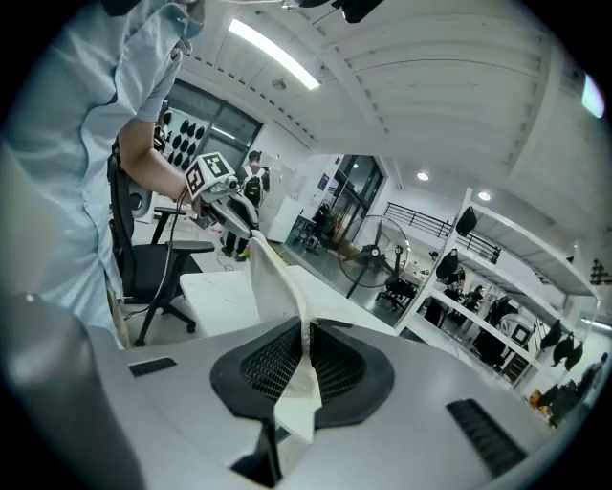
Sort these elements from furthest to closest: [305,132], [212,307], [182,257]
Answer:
[305,132] → [182,257] → [212,307]

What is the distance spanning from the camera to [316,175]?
11.975 feet

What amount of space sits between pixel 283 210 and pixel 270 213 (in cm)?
30.2

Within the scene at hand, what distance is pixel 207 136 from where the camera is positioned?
206.7 cm

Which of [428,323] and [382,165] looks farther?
[382,165]

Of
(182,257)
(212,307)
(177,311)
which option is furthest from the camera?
(177,311)

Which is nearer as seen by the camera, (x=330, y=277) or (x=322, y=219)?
(x=330, y=277)

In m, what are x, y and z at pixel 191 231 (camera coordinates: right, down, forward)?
(-1.979, -0.297, 2.090)

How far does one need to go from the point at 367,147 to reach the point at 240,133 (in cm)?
257.7

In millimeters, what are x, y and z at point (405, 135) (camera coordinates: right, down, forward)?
(1485, -1700, 1591)

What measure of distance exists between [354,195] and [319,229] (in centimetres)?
236.9

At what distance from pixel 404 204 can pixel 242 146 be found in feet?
23.69

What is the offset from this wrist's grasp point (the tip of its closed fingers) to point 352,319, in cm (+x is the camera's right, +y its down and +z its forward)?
(21.2, 26.8, 49.7)

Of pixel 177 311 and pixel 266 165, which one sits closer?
pixel 177 311

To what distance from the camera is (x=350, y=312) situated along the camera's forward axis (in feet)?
2.17

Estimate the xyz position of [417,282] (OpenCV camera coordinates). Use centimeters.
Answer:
(188.9, 58.9, 209.5)

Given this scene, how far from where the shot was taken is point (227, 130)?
2236 millimetres

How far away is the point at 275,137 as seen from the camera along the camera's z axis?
8.589 ft

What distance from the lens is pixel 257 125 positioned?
253.4 cm

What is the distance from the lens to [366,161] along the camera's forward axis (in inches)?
199.69

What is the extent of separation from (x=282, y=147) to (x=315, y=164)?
1011mm

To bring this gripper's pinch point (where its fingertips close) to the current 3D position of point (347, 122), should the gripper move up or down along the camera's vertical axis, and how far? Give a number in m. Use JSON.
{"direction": "up", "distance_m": 2.200}

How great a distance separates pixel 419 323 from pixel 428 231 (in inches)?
251.71

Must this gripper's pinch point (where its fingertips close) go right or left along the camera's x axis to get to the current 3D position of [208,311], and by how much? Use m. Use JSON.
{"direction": "left", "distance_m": 0.239}

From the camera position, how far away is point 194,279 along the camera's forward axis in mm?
371

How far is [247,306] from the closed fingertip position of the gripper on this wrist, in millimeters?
358

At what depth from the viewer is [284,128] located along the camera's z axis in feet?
8.58
